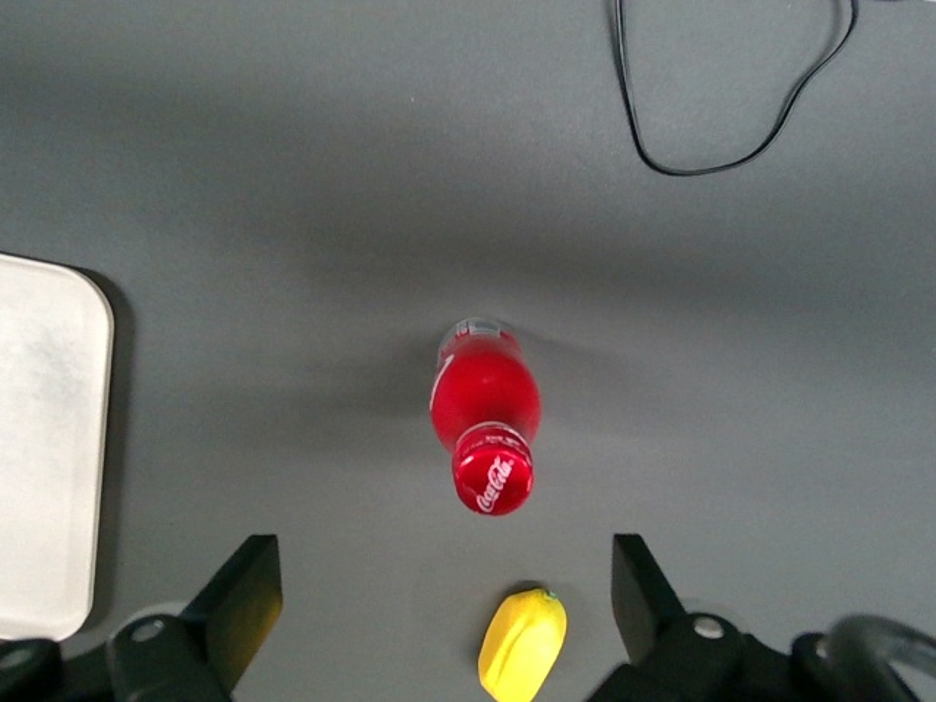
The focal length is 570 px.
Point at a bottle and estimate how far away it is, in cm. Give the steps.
Location: (486, 410)
Endpoints: (430, 416), (540, 416)
Span in pixels = 540 - 430 = 110 px
Real span: about 4.7 cm
Depth = focal length * real span / span in pixels = 570 * 4.7 / 110 = 24.4 cm
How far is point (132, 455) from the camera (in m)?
0.372
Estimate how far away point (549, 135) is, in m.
0.336
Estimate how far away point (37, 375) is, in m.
0.356
